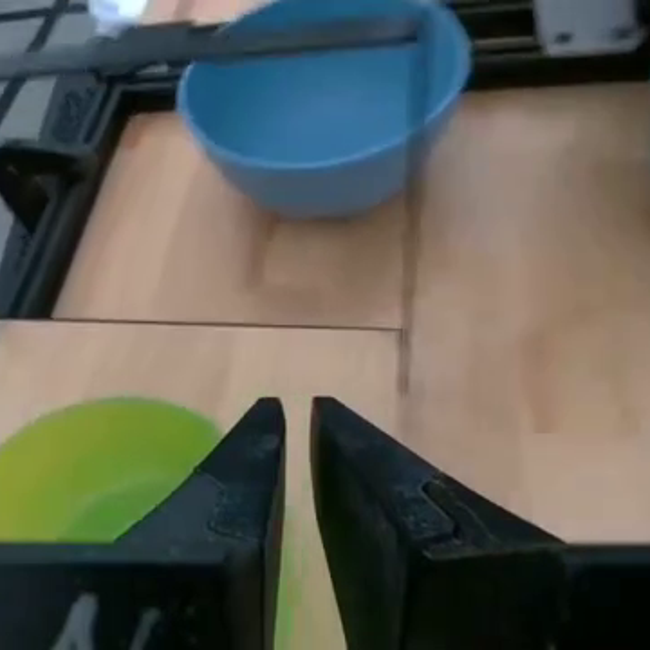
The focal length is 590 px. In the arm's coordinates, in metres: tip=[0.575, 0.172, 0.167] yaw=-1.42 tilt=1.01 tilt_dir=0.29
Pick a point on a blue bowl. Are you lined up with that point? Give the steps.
Blue bowl: pixel (309, 123)
Going straight down, the gripper lands at: (359, 607)
Gap right in the picture ≈ 0.002 m
Gap up in the picture ≈ 0.275 m
Picture right, in the arm's axes = (cos(yaw), sin(yaw)) = (cos(-1.42), sin(-1.42)) = (0.150, -0.989)
Picture up, in the arm's axes = (-sin(yaw), cos(yaw)) = (0.989, 0.150)
Move = gap right · picture right + gap up · picture up = 0.002 · (0.150, -0.989) + 0.275 · (0.989, 0.150) = (0.272, 0.039) m
Goal = tip + move = (0.575, 0.172) + (0.272, 0.039) = (0.847, 0.211) m
Length of the move = √(0.272² + 0.039²) = 0.275 m
Lined up (within 0.02 m)? 0.275 ≥ 0.02, so no
